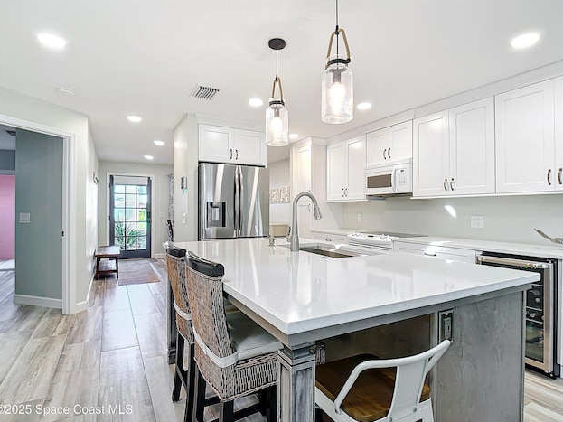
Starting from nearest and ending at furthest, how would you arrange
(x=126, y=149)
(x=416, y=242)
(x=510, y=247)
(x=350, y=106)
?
(x=350, y=106) < (x=510, y=247) < (x=416, y=242) < (x=126, y=149)

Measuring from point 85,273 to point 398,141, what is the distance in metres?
4.29

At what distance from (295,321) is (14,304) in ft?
15.5

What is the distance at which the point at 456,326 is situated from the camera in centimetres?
123

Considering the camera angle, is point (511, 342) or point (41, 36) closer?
point (511, 342)

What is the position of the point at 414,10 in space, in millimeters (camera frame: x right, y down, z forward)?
(792, -1195, 1858)

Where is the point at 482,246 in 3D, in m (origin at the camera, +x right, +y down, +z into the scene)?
(1.78, 0.31, 2.75)

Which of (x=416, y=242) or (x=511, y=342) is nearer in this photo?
(x=511, y=342)

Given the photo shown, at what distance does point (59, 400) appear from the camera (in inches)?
77.8

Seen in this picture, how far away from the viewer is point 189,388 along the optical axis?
5.34ft

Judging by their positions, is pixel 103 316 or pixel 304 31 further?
pixel 103 316

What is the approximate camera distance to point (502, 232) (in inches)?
123

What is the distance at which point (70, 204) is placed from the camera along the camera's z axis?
3744mm

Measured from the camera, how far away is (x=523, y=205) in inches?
117

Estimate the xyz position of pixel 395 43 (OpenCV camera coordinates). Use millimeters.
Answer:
(814, -1194, 2228)

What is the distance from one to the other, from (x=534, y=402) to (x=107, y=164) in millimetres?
8460

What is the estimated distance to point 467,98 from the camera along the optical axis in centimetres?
312

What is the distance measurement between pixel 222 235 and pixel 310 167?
1.93 m

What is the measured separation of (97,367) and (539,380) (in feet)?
10.9

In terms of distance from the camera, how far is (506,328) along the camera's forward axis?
1.36m

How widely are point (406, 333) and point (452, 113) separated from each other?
2.76 meters

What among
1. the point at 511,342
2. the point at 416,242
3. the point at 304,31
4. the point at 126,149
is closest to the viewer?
the point at 511,342

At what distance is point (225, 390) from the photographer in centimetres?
115
